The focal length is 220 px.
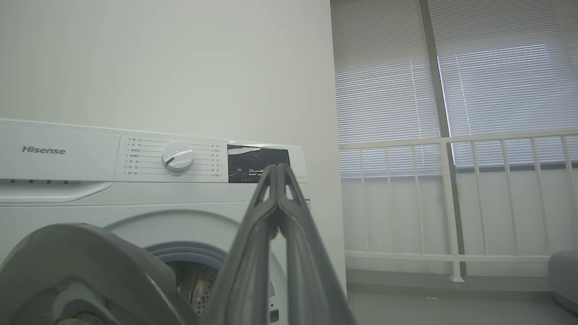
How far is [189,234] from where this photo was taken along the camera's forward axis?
39.3cm

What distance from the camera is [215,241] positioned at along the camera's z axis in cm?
41.2

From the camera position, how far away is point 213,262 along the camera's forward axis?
1.359ft

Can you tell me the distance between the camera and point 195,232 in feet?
1.30

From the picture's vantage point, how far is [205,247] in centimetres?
40.7

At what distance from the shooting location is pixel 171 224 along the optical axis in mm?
379

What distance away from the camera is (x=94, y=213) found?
323 mm
